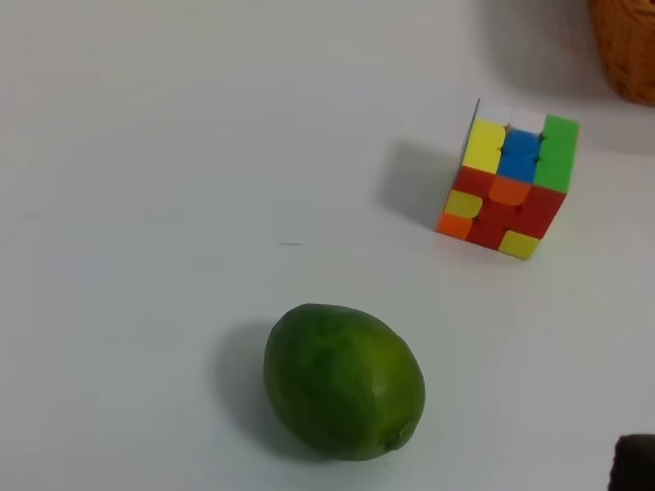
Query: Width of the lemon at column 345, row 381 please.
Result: Approximately 0.054 m.
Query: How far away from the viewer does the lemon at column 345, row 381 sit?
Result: 0.253 m or so.
